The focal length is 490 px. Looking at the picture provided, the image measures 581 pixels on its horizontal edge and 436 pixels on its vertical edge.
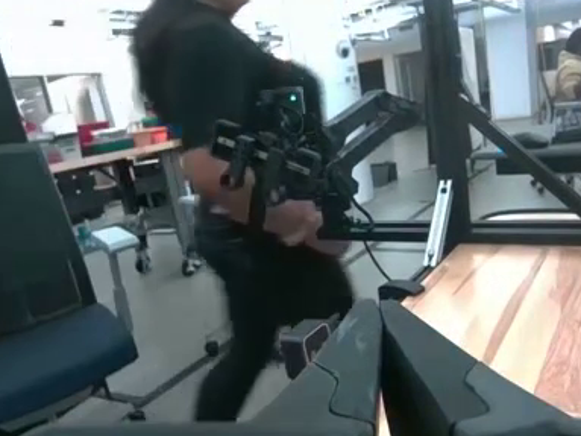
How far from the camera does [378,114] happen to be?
0.939 metres

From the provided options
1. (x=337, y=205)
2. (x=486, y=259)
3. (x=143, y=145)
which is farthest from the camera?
(x=143, y=145)

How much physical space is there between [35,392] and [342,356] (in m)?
1.216

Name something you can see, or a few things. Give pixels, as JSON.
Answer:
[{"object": "person", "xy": [246, 184]}]

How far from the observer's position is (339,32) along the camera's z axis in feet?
14.334

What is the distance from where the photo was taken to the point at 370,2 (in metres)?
4.547

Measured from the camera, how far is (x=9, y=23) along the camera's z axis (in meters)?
4.156

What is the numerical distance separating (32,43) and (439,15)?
438.0cm

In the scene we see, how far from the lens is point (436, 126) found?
77.1cm

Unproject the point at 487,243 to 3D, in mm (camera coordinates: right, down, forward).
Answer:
(319, 41, 771)

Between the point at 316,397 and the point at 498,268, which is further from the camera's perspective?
the point at 498,268

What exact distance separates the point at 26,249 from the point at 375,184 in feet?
13.287

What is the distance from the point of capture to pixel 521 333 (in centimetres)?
48.5

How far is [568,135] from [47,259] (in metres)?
1.434

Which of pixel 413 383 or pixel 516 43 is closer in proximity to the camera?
pixel 413 383

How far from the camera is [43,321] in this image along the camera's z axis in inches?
55.35

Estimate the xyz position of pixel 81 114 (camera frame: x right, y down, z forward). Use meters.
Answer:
(-1.809, -0.897, 4.472)

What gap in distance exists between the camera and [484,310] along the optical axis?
54.9cm
